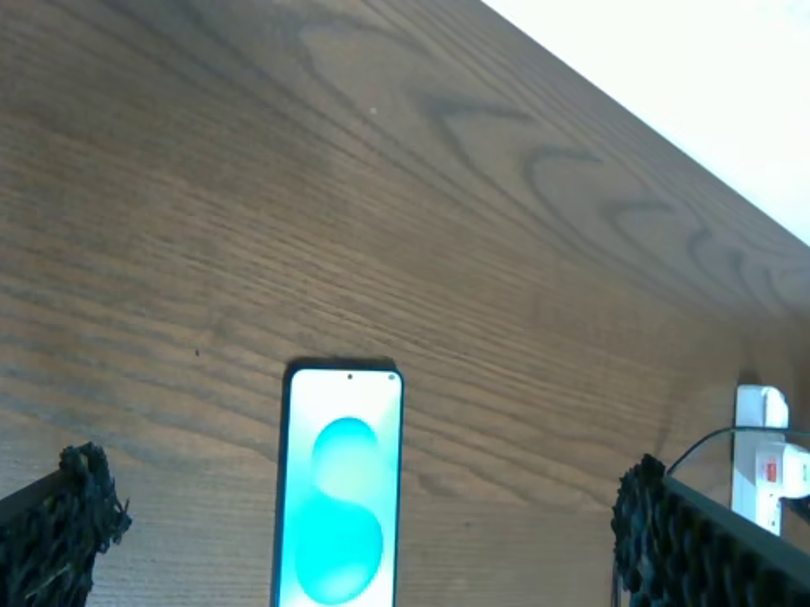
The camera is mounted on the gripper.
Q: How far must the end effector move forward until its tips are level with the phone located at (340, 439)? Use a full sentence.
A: Projected onto the approach axis, the distance from the fingertips to the phone located at (340, 439) comes to 0.169 m.
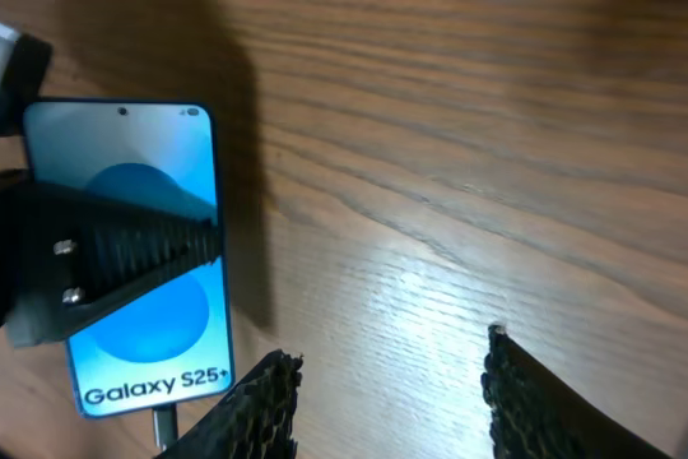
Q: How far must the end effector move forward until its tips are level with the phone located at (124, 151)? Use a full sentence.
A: Projected onto the approach axis, the distance from the fingertips to the phone located at (124, 151) comes to 0.105 m.
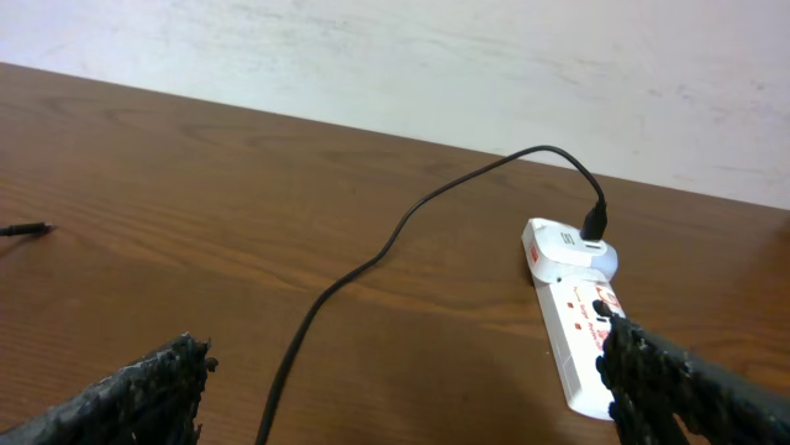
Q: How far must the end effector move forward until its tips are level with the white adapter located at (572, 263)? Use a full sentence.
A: Projected onto the approach axis, the distance from the fingertips to the white adapter located at (572, 263) comes to 0.211 m.
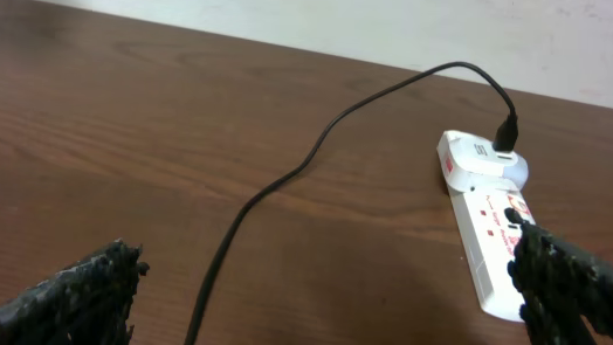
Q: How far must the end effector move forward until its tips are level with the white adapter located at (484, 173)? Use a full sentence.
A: Projected onto the approach axis, the distance from the fingertips to the white adapter located at (484, 173) comes to 0.211 m.
